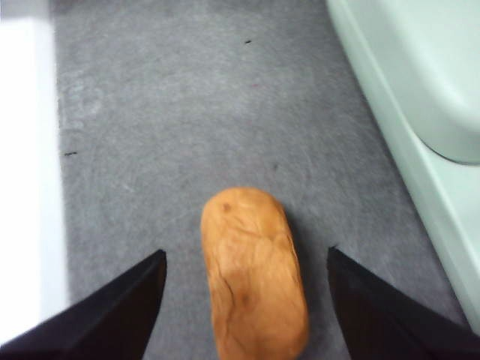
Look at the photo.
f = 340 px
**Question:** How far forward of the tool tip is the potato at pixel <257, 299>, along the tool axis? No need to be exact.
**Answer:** Estimated 2 centimetres.

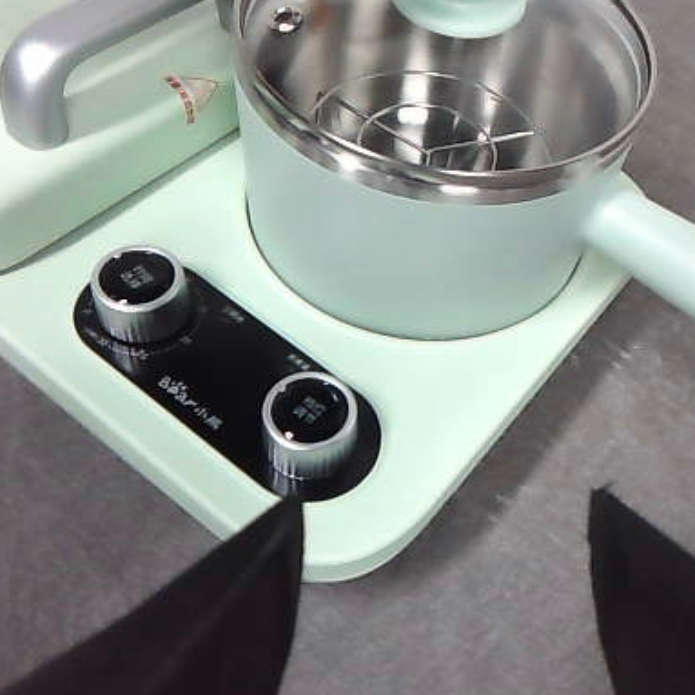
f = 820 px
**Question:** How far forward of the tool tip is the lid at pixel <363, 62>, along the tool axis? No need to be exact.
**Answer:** Estimated 26 centimetres.

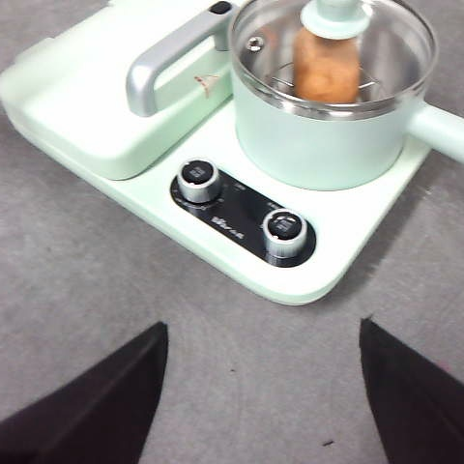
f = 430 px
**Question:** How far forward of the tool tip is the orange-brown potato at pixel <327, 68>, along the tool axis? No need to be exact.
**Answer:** Estimated 25 centimetres.

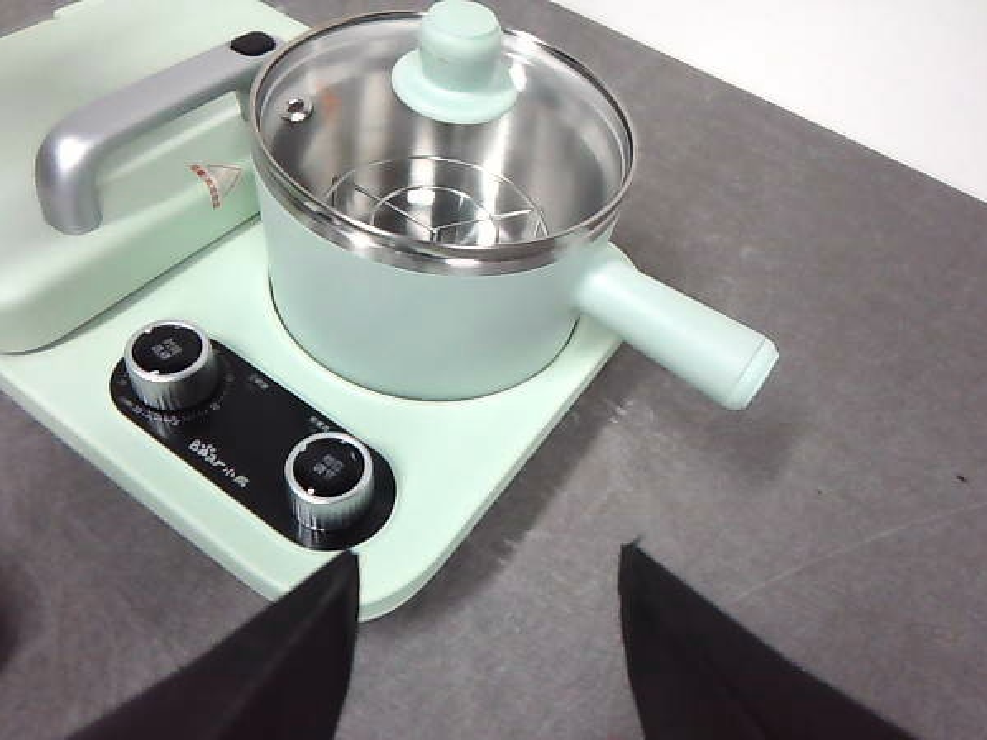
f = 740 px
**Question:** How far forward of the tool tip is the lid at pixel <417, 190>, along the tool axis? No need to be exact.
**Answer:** Estimated 27 centimetres.

